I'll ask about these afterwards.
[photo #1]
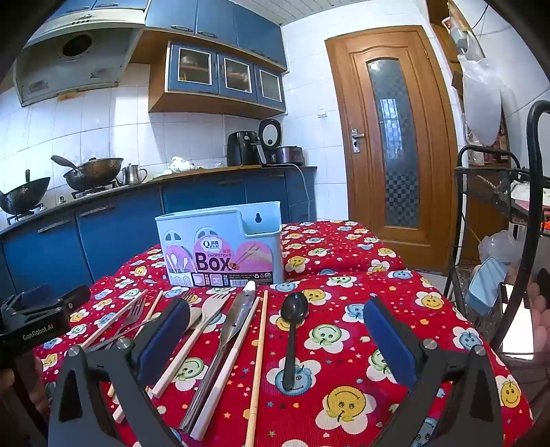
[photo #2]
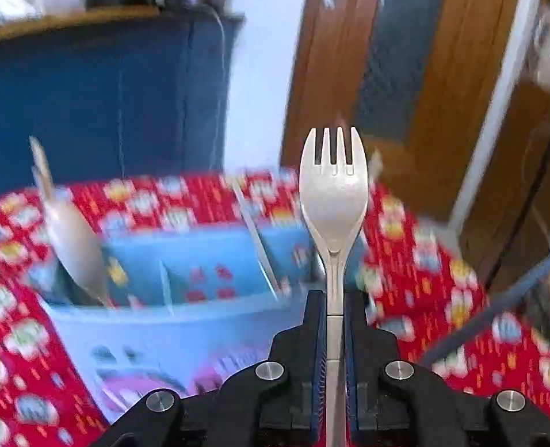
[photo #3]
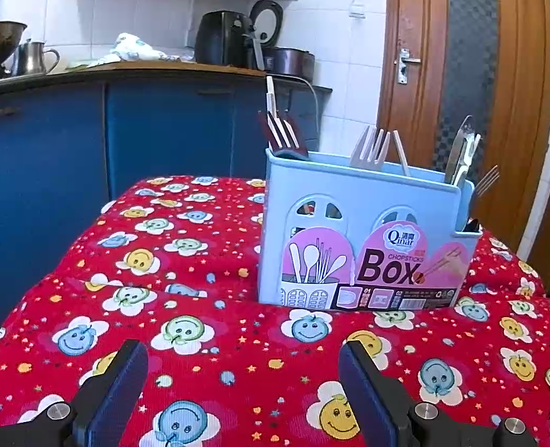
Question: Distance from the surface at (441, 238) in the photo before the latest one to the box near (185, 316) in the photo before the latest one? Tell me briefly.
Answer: ~63 in

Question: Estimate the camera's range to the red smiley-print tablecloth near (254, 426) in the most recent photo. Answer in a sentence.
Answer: The red smiley-print tablecloth near (254, 426) in the most recent photo sits about 6 in away.

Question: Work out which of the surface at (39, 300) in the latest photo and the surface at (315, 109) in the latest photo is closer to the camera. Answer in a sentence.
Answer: The nearer one is the surface at (39, 300) in the latest photo.

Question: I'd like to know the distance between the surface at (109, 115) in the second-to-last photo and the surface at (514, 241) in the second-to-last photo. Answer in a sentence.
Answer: It's about 39 in.

